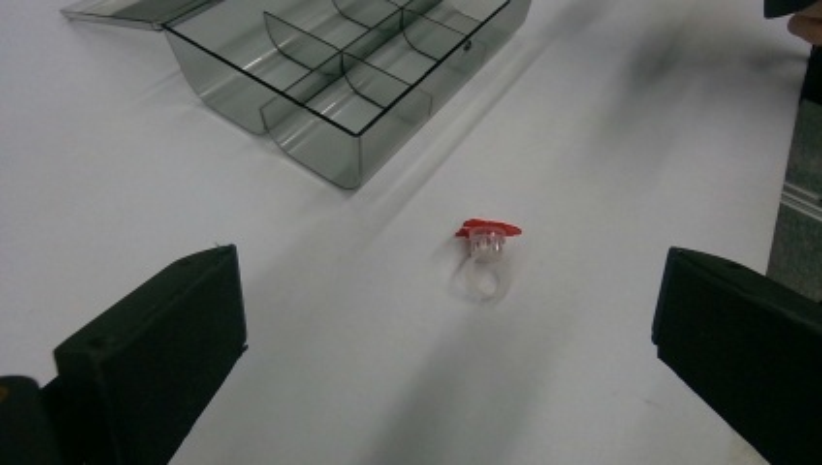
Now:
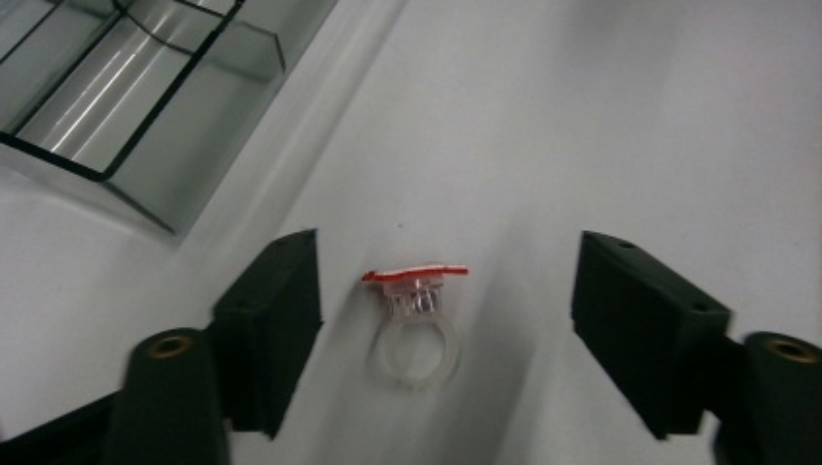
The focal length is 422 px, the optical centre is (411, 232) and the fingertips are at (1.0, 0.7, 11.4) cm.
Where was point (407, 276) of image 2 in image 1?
[488, 225]
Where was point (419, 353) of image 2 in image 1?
[483, 283]
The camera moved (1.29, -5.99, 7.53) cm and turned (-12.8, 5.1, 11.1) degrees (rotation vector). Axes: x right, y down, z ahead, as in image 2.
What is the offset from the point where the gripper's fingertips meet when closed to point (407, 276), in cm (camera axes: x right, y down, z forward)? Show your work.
In image 1: (488, 225)
Lens distortion: small
Without the rotation = (488, 225) rotated by (12.8, -5.1, -11.1) degrees = (440, 118)
Shift in y = 118 - 276 = -158 px
Pixels from centre = 118 - 232 = -114 px
Depth = (focal length * move down - pixels from centre * move ahead) / shift = (422 * (-5.99) - (-114) * 7.53) / (-158) = (-2527.78 - (-858.42)) / (-158) = -1669.36 / (-158) = 10.6 cm
Right of the camera = (x - centre x) * depth / focal length = (407 - 411) * 10.6 / 422 = -0.1 cm
Down from the camera = (y - centre y) * depth / focal length = (276 - 232) * 10.6 / 422 = 1.1 cm
From the fingertips = (right, down, depth) - fingertips = (-0.1, 1.1, 10.6) - (1.0, 0.7, 11.4) = (-1.1, 0.4, -0.8) cm
Between the fingers? yes
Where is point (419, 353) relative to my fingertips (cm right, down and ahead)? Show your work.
In image 1: (483, 283)
Lens distortion: small
Without the rotation = (483, 283) rotated by (12.8, -5.1, -11.1) degrees = (444, 178)
Shift in y = 178 - 353 = -175 px
Pixels from centre = 178 - 232 = -54 px
Depth = (focal length * move down - pixels from centre * move ahead) / shift = (422 * (-5.99) - (-54) * 7.53) / (-175) = (-2527.78 - (-406.62)) / (-175) = -2121.16 / (-175) = 12.1 cm
Right of the camera = (x - centre x) * depth / focal length = (419 - 411) * 12.1 / 422 = 0.2 cm
Down from the camera = (y - centre y) * depth / focal length = (353 - 232) * 12.1 / 422 = 3.5 cm
From the fingertips = (right, down, depth) - fingertips = (0.2, 3.5, 12.1) - (1.0, 0.7, 11.4) = (-0.8, 2.8, 0.7) cm
Between the fingers? no
